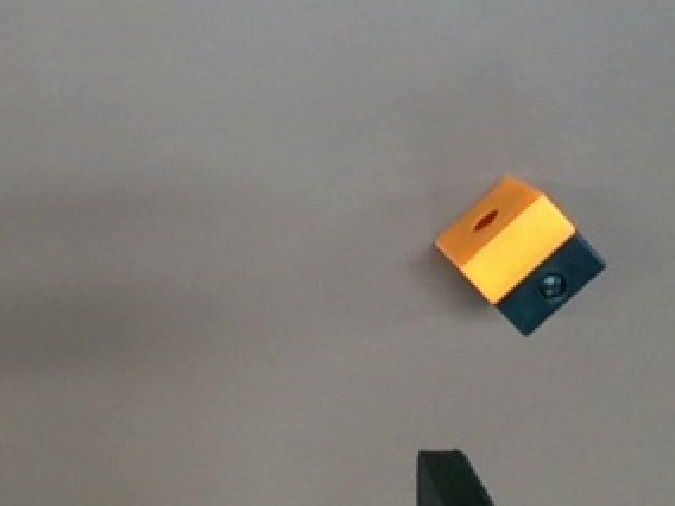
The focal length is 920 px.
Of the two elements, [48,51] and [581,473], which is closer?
[48,51]

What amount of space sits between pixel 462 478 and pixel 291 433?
0.57m

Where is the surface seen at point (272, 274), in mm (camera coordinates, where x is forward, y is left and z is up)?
(674, 48, -15)

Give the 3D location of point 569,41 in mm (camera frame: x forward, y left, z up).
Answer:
(659, -161, 149)

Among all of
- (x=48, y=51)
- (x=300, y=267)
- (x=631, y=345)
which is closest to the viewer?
(x=48, y=51)

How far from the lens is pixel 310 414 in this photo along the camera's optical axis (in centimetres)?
70.3

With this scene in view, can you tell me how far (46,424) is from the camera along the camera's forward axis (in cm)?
68.1

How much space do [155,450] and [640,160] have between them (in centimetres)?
41.0

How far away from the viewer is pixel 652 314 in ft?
2.35

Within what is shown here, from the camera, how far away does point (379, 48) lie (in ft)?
2.11

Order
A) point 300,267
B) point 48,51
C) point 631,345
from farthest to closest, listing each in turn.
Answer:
point 631,345 > point 300,267 > point 48,51

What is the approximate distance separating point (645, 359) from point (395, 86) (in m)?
0.28

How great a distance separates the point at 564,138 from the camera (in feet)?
2.22

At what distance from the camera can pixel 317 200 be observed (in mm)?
664

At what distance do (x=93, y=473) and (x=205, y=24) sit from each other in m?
0.34

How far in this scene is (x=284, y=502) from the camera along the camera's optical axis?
2.356 feet

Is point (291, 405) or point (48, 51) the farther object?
point (291, 405)

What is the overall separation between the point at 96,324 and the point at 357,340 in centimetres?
19.1

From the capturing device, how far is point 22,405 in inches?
26.56

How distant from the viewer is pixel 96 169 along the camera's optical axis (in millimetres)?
639

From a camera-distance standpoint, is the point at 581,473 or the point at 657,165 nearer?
the point at 657,165

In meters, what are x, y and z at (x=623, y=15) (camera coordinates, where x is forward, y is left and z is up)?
(0.659, -0.199, 0.167)

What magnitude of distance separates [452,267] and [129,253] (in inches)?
9.19
